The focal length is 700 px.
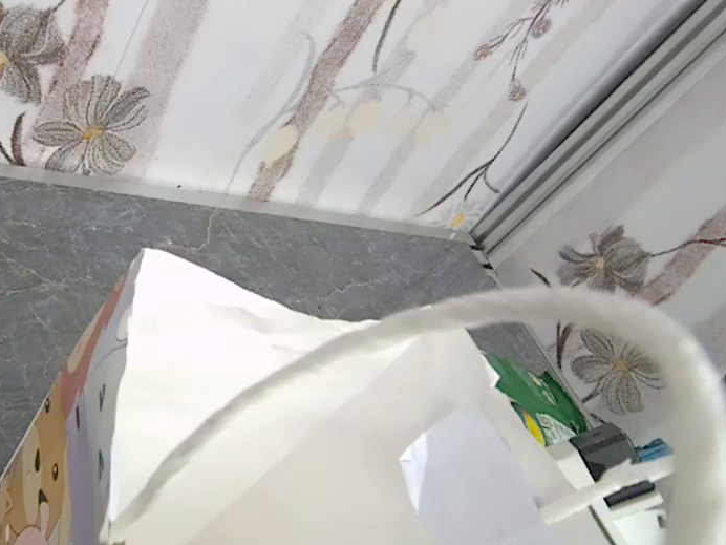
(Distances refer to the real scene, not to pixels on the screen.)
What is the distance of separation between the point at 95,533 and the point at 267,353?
7.6cm

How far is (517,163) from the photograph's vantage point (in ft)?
3.20

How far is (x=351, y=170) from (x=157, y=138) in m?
0.25

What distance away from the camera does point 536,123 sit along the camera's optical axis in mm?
932

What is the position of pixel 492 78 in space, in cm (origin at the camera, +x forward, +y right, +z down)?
(82.8, 12.6, -19.6)

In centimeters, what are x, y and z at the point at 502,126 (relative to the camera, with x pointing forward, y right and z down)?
(90.3, 14.7, -16.0)

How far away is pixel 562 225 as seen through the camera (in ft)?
3.25

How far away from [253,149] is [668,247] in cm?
47.9

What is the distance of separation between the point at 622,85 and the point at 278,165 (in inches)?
16.62

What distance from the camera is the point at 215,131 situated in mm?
664

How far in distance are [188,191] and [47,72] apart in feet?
0.62

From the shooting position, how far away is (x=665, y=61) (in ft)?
2.97

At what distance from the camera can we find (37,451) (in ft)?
0.70

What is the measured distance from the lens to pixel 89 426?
16.9cm

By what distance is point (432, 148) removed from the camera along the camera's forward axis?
2.846 feet

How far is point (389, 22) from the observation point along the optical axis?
686 mm

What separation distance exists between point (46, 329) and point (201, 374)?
1.035 ft

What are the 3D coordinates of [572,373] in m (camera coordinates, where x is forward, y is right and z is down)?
(0.972, 0.233, 0.112)
